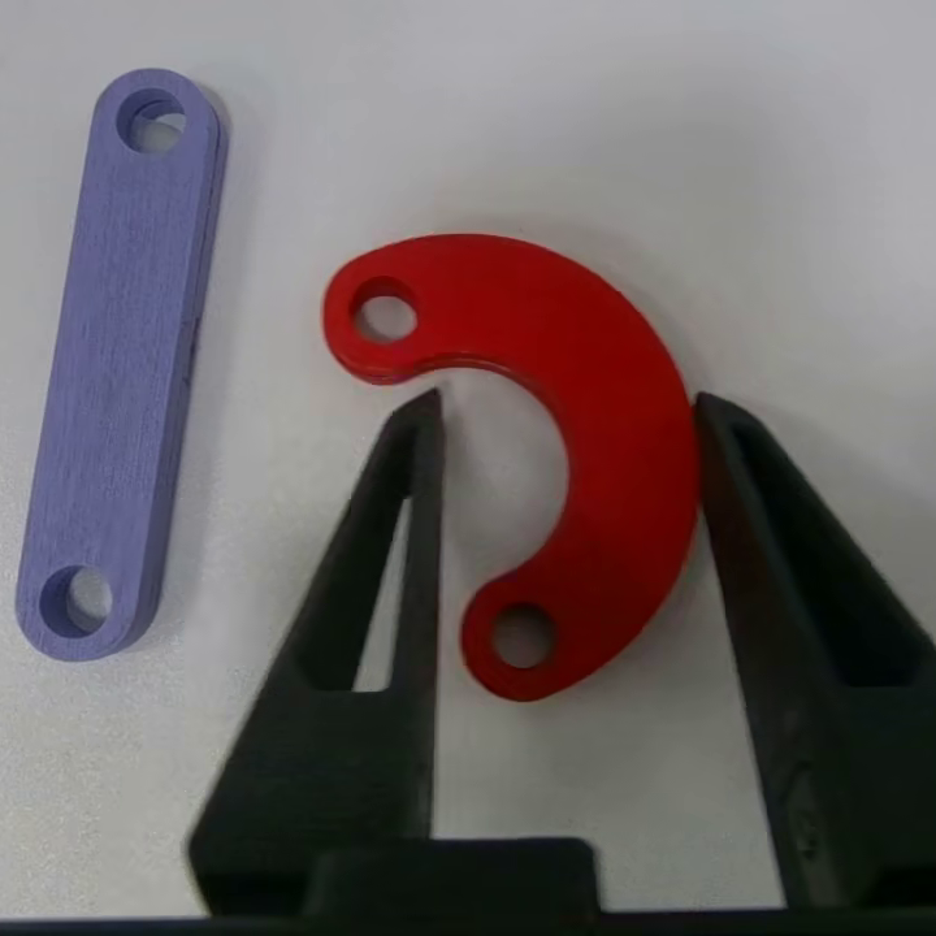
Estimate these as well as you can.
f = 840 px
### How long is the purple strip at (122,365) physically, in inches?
Around 3.5 inches, longest side.

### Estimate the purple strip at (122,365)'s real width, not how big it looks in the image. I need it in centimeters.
roughly 2.0 centimeters

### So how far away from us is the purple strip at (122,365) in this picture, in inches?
About 4.8 inches.

